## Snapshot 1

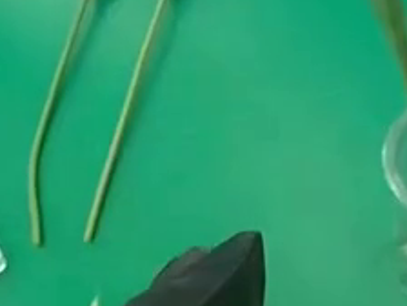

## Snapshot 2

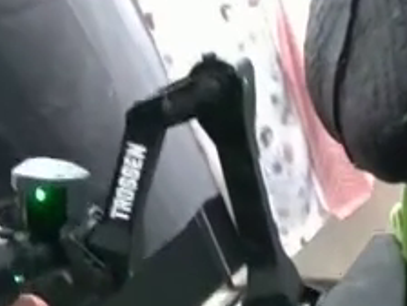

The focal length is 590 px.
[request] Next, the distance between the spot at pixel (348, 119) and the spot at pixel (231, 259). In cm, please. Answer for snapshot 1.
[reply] 27.8 cm
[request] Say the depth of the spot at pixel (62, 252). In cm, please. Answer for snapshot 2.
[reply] 67.4 cm
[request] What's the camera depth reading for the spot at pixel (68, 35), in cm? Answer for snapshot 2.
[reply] 227.7 cm
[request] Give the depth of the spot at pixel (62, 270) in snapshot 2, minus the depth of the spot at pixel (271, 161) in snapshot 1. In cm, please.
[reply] 31.2 cm
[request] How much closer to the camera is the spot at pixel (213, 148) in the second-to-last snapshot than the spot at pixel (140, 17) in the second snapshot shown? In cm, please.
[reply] 214.7 cm
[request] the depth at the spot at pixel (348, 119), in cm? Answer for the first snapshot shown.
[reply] 35.5 cm
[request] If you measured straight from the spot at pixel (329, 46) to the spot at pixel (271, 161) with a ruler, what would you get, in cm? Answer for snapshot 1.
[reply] 8.6 cm
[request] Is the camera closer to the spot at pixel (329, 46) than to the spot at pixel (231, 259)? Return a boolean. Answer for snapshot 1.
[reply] false
